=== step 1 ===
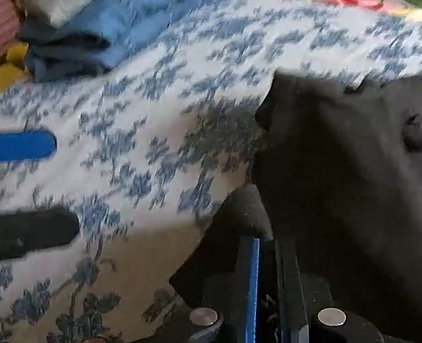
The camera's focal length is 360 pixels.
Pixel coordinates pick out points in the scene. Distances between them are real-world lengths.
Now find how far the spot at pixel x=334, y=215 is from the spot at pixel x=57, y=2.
32.3 cm

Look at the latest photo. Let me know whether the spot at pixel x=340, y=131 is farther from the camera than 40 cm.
No

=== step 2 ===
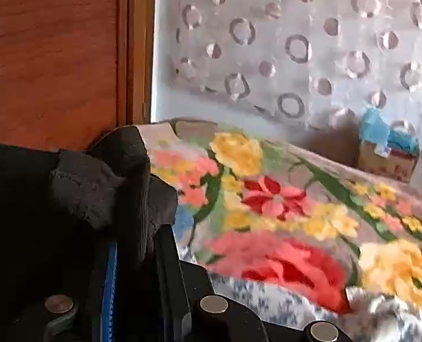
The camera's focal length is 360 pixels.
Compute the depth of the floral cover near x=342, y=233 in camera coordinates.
90.3 cm

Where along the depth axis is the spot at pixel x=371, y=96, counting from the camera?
170.1 cm

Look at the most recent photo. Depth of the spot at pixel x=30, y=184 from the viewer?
12.2 cm

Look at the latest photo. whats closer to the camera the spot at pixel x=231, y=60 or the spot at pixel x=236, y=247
The spot at pixel x=236, y=247

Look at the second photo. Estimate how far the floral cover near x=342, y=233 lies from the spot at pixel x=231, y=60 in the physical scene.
133.7 cm

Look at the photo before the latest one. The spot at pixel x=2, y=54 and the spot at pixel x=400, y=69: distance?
86.3 cm

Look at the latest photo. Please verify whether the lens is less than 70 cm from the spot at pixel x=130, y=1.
No

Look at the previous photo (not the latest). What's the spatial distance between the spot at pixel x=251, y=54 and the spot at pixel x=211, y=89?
6.5 cm

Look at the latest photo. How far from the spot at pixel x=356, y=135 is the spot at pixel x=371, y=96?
22.4 cm

